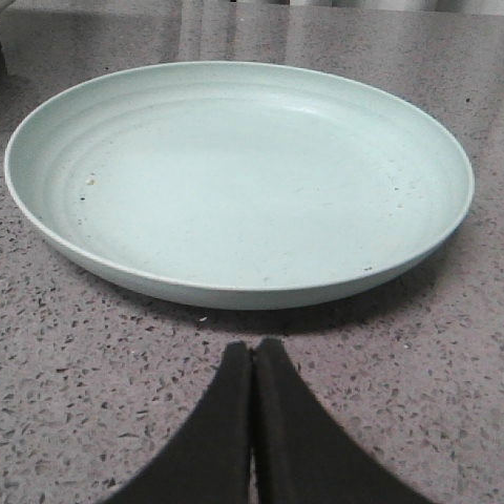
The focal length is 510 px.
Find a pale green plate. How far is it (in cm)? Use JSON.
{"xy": [238, 177], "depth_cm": 25.5}
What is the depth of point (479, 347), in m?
0.180
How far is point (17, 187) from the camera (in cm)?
19.9
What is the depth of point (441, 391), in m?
0.164
